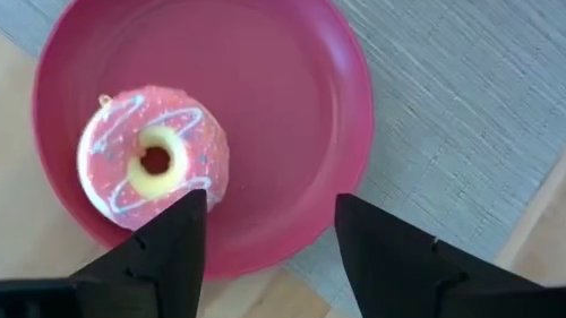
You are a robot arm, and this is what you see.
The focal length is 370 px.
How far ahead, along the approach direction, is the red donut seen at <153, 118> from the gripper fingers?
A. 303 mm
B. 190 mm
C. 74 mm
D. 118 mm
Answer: C
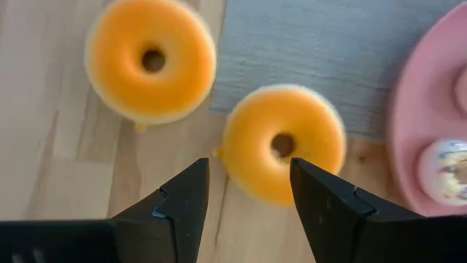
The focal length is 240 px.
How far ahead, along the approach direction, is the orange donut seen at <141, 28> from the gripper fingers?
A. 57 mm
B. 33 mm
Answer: A
